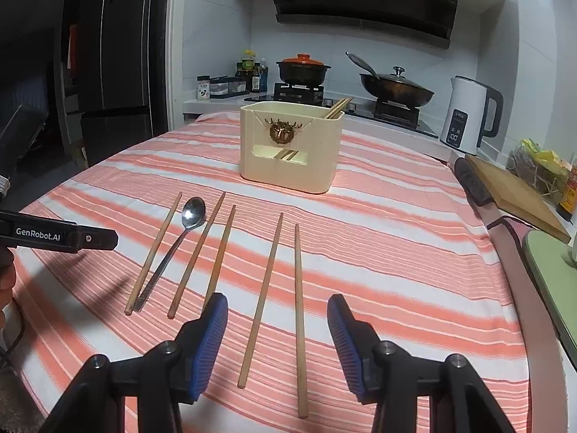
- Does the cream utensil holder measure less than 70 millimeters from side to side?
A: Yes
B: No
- B: No
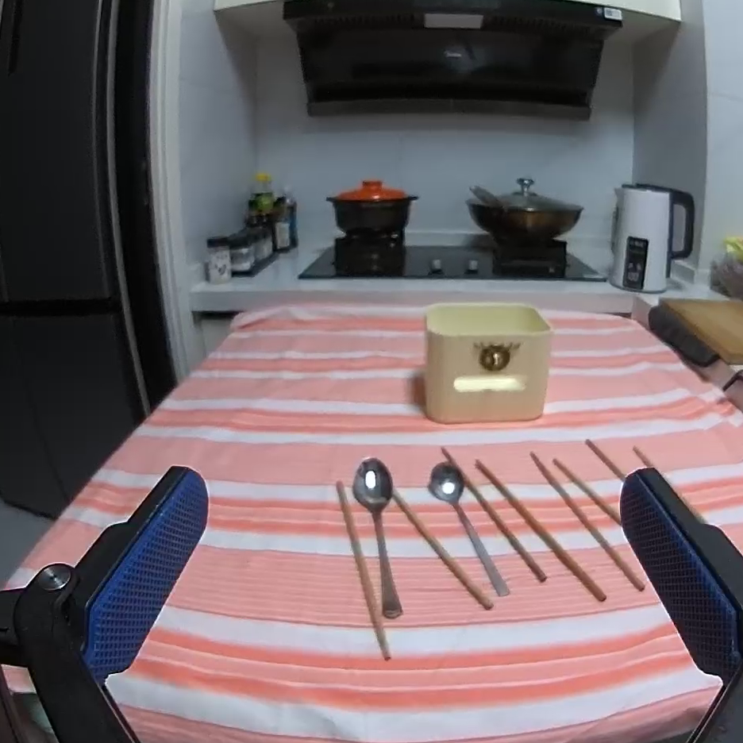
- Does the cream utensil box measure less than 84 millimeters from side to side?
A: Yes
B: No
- B: No
